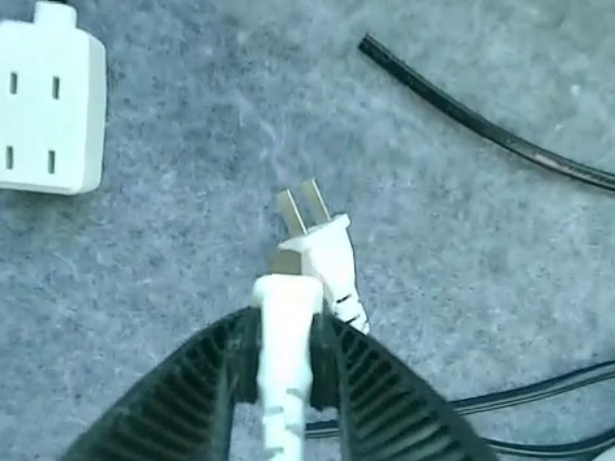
Q1. Find the depth of the spot at [158, 452]. Tell me briefly.
A1. Roughly 8.8cm.

Q2. Compared with the spot at [447, 444], is the spot at [576, 326] farther from the camera? Write 1 for yes and 0 for no.
A2. 1

Q3. For the log: distance between the spot at [576, 326] and the spot at [146, 403]? Tell me briefly.
A3. 14.9cm

Q4. What's the camera's distance to the spot at [583, 366]? Tell me briefly.
A4. Roughly 19.3cm from the viewpoint.

Q5. Note to self: check how much farther the spot at [181, 70] is from the camera than the spot at [146, 403]. Tell me briefly.
A5. About 9.5cm further away.

Q6. Say the depth of the spot at [21, 339]. Answer in a sentence.
A6. It's 19.5cm away.

